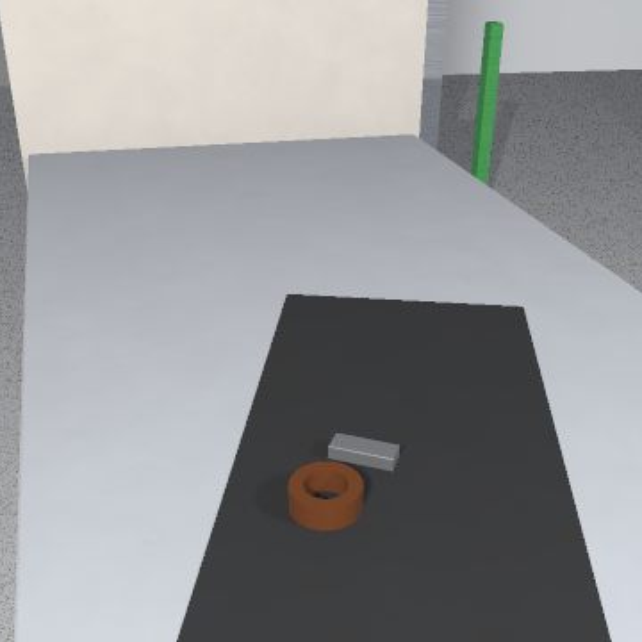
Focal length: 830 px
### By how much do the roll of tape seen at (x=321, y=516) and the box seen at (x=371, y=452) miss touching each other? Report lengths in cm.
2.6

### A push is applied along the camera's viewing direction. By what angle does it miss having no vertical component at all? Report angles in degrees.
27

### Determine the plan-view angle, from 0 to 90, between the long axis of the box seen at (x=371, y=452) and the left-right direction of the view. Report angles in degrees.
19

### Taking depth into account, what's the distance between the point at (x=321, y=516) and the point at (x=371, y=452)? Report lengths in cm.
8.2

